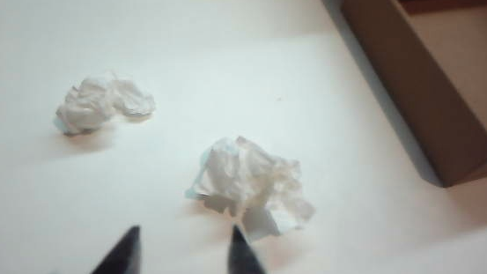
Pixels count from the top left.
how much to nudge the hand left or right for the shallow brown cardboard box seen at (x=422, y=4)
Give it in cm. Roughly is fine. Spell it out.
right: twenty-one centimetres
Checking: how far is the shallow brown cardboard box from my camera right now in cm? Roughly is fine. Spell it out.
forty-one centimetres
